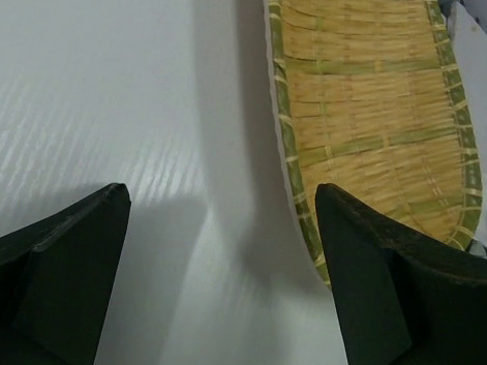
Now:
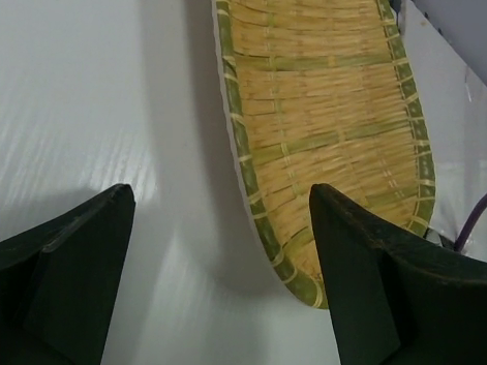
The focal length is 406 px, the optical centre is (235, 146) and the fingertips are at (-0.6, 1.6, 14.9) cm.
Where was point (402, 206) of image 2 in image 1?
[446, 215]
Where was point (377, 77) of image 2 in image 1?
[425, 82]
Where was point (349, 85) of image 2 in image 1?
[396, 90]
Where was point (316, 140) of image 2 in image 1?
[360, 144]
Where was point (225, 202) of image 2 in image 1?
[269, 201]
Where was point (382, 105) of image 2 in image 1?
[428, 112]
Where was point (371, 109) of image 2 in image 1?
[417, 115]
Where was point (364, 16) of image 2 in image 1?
[413, 20]
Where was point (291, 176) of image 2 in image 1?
[334, 178]
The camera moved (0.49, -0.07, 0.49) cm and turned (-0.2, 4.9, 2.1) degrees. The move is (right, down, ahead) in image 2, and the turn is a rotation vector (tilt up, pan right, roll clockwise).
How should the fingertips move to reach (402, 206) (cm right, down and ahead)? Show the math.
Same point in image 1: (446, 215)
Lens distortion: small
With the camera's turn undone = (446, 215) rotated by (0.2, -4.9, -2.1) degrees = (406, 204)
Disparity in x = 406 - 402 = 4 px, too small to triangulate
Depth ~ 23.7 cm
Right of the camera = (x - centre x) * depth / focal length = (402 - 235) * 23.7 / 406 = 9.7 cm
Down from the camera = (y - centre y) * depth / focal length = (206 - 146) * 23.7 / 406 = 3.5 cm
Offset = (right, down, depth) - fingertips = (9.7, 3.5, 23.7) - (-0.6, 1.6, 14.9) = (10.3, 1.9, 8.8) cm
Between the fingers? no
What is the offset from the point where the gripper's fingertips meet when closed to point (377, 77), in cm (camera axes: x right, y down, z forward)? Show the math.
Same point in image 1: (425, 82)
Lens distortion: small
With the camera's turn undone = (425, 82) rotated by (0.2, -4.9, -2.1) degrees = (382, 77)
Disparity in x = 382 - 377 = 5 px, too small to triangulate
Depth ~ 25.4 cm
Right of the camera = (x - centre x) * depth / focal length = (377 - 235) * 25.4 / 406 = 8.9 cm
Down from the camera = (y - centre y) * depth / focal length = (77 - 146) * 25.4 / 406 = -4.3 cm
Offset = (right, down, depth) - fingertips = (8.9, -4.3, 25.4) - (-0.6, 1.6, 14.9) = (9.5, -5.9, 10.5) cm
Between the fingers? no
